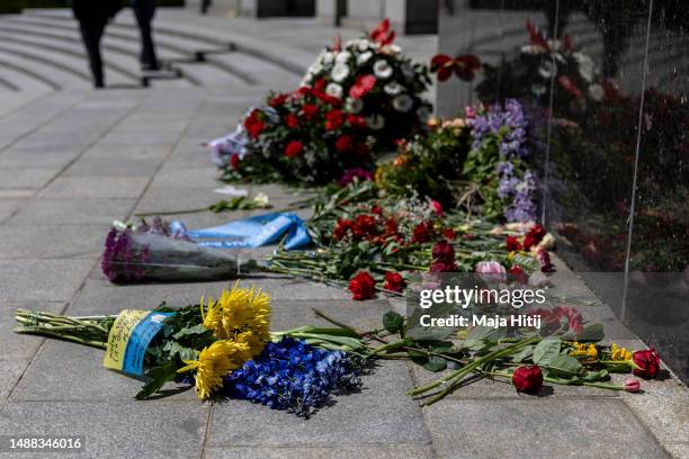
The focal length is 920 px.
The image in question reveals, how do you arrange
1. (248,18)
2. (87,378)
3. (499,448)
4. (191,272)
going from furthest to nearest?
(248,18) → (191,272) → (87,378) → (499,448)

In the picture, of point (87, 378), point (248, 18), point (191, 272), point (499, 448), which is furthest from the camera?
point (248, 18)

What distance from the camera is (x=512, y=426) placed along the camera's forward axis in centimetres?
303

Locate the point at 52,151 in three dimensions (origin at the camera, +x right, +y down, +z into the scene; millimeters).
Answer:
(-2629, -704, 8234)

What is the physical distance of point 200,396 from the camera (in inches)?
127

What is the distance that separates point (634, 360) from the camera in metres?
3.38

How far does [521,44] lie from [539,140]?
839 mm

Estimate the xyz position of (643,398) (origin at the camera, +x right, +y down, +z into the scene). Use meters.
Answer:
(1.06, 0.60, 3.24)

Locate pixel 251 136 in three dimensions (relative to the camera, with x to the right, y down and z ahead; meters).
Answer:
(-0.71, -0.71, 6.95)

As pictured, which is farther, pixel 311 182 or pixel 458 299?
pixel 311 182

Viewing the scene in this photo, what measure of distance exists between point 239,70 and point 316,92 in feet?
22.8

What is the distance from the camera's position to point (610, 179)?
4.26 metres

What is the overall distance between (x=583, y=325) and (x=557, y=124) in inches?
67.9

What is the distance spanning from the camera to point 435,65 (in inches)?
295

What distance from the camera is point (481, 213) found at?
224 inches

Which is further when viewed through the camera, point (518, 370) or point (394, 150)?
point (394, 150)

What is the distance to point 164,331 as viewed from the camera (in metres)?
3.42

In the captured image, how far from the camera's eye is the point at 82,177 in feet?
23.5

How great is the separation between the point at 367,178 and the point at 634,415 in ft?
11.4

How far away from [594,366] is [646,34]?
4.67ft

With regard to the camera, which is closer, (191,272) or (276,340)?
(276,340)

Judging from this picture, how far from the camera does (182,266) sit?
4508 millimetres

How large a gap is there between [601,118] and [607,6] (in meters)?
0.55
